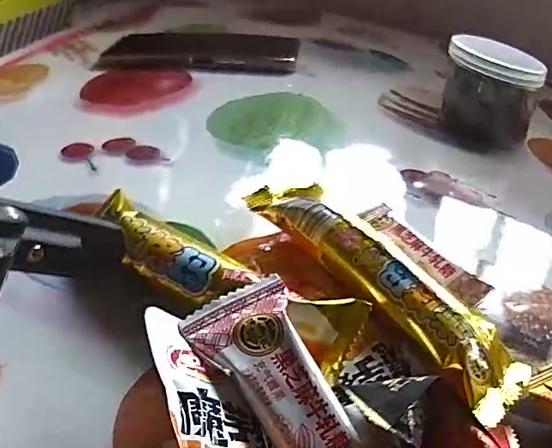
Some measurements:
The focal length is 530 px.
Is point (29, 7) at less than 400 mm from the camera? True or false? false
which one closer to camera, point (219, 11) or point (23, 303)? point (23, 303)
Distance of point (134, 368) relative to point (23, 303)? 63 mm
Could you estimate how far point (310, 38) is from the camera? 501 mm
